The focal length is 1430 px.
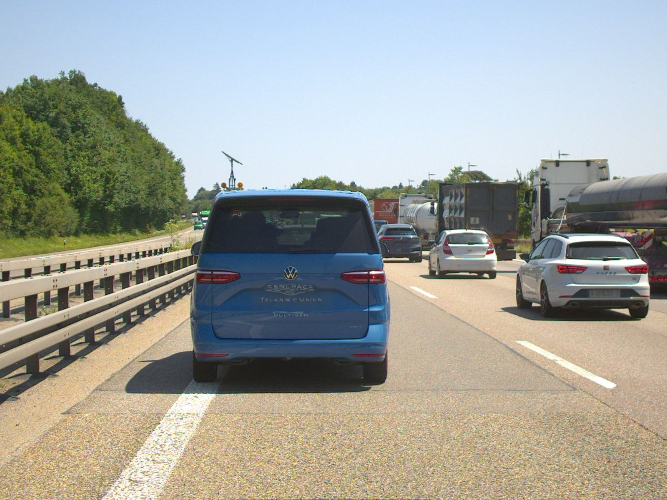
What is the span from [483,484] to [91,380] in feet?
21.4

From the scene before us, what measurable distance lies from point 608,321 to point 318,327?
11.3m

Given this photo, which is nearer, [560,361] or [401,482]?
[401,482]

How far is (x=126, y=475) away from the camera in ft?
28.6

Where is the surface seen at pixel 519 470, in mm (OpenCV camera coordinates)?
(1177, 1386, 9070)

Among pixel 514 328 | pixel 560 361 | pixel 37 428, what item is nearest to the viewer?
pixel 37 428

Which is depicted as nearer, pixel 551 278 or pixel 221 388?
pixel 221 388

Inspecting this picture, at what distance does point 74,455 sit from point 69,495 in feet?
4.32

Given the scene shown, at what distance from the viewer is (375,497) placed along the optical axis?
8.09m

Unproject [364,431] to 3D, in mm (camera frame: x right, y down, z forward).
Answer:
(228, 1347, 10684)

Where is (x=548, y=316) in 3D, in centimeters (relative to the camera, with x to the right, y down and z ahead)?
(368, 113, 2444)

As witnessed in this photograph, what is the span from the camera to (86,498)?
316 inches

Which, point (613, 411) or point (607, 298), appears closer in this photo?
point (613, 411)

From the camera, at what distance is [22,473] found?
8.77 m

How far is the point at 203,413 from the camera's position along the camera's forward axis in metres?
11.6

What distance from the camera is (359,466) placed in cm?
910

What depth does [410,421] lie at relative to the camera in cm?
1121

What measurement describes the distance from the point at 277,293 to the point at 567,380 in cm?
336

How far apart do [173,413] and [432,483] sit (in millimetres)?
3544

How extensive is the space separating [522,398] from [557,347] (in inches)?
216

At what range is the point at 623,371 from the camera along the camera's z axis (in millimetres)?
15142

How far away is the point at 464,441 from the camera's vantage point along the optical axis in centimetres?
1022

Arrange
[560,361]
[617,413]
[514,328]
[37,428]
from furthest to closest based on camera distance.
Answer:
1. [514,328]
2. [560,361]
3. [617,413]
4. [37,428]
